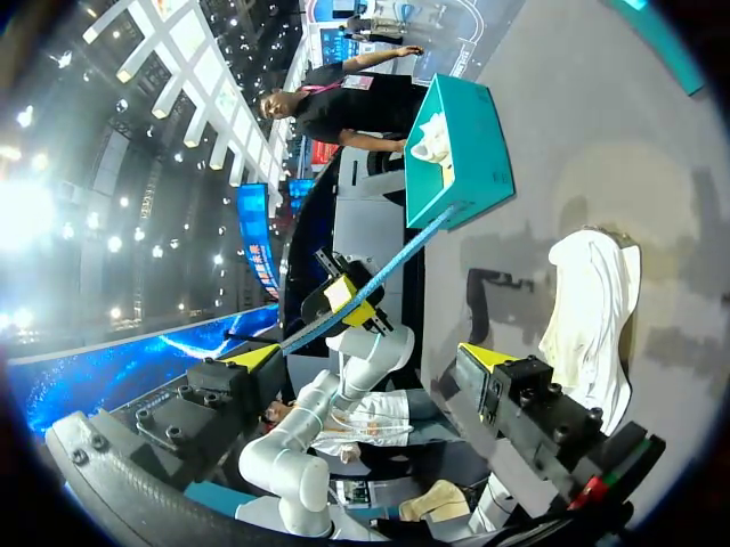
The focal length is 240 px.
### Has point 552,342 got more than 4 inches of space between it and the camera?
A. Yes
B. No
A

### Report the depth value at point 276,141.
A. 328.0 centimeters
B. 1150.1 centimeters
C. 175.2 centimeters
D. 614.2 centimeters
D

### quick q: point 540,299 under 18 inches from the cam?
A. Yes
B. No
A

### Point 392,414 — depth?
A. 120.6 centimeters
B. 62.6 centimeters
A

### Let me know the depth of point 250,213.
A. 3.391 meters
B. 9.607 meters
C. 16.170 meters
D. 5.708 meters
D

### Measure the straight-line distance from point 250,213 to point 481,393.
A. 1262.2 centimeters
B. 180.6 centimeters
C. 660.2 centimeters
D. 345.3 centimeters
C

